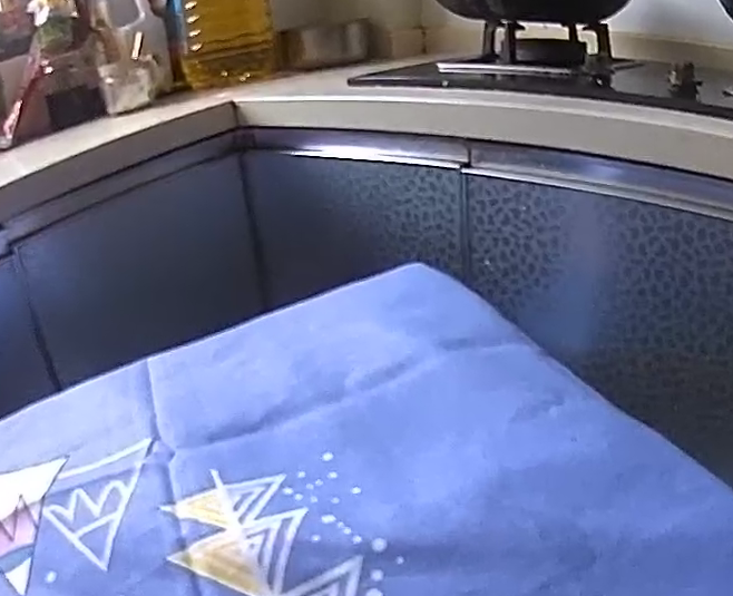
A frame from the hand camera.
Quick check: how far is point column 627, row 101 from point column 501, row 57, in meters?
Approximately 0.284 meters
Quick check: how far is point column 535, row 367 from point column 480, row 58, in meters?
Approximately 0.670 meters
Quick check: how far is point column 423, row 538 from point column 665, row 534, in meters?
Approximately 0.114 meters
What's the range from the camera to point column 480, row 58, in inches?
Approximately 37.7 inches
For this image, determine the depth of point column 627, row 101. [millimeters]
Approximately 666 millimeters
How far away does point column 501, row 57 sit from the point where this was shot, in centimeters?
Approximately 90.6 centimeters
